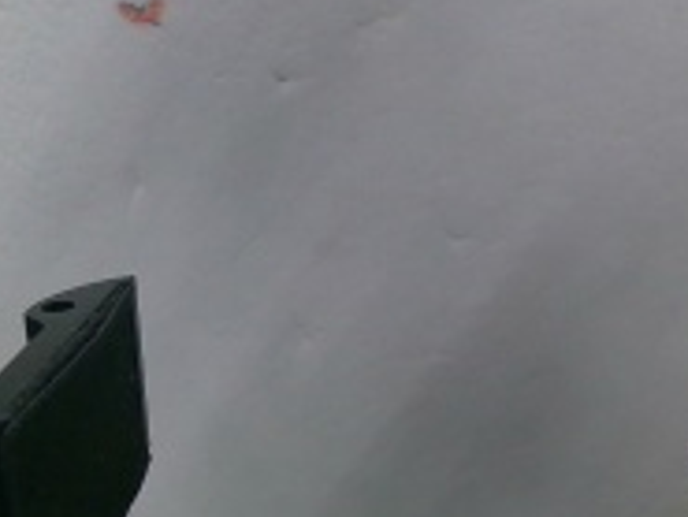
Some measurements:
Question: distance camera pixel (608, 154)
Report lengths in centimetres.
Answer: That's 14.4 cm.

Question: camera to pixel (325, 507) distance pls
Report lengths in centimetres.
Answer: Close to 16.9 cm.

Question: Pixel (221, 444) from pixel (641, 31), distance? Report lengths in centimetres.
Answer: About 11.4 cm apart.

Question: Calculate the distance from pixel (619, 310) to pixel (13, 318). Report lengths in centimetres.
Answer: ~12.4 cm

Question: Compare the depth of pixel (641, 31) and pixel (221, 444). Which is farther?
Answer: Pixel (221, 444) is the more distant one.

Question: What's the depth of pixel (619, 310) in this frame? Report lengths in centimetres.
Answer: Approximately 14.9 cm.

